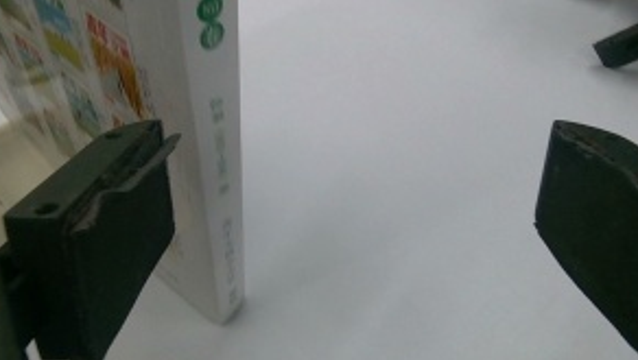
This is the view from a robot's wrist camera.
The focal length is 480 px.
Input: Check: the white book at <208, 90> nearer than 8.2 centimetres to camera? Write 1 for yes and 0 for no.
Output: 0
